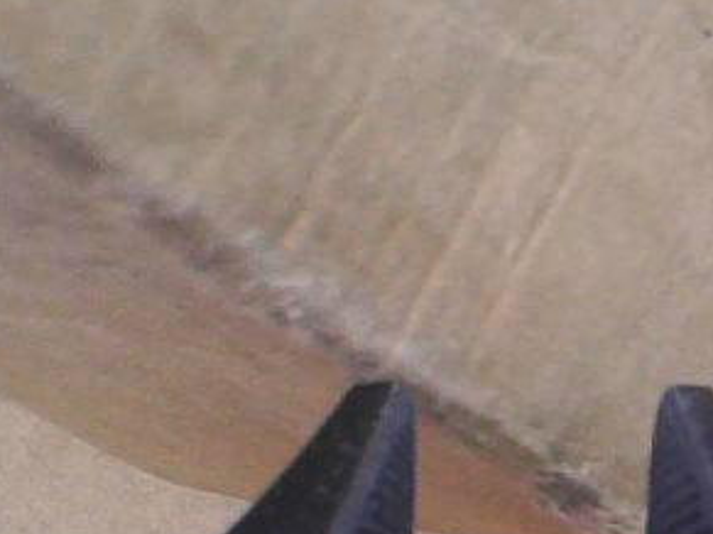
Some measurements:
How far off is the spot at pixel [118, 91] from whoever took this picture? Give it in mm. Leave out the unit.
96

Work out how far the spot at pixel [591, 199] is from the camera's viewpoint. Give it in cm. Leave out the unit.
14.0

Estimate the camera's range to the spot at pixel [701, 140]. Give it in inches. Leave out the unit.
5.9

